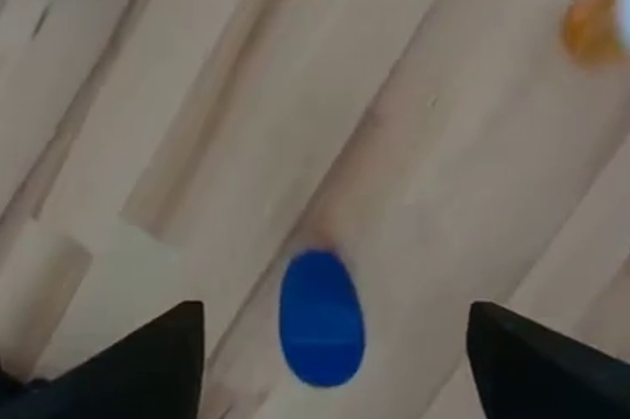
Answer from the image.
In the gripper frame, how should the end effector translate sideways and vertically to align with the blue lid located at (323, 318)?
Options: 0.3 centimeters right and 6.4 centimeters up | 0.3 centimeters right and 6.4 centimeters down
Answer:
0.3 centimeters right and 6.4 centimeters down
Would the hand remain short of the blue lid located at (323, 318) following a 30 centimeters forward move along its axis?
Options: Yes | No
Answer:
No
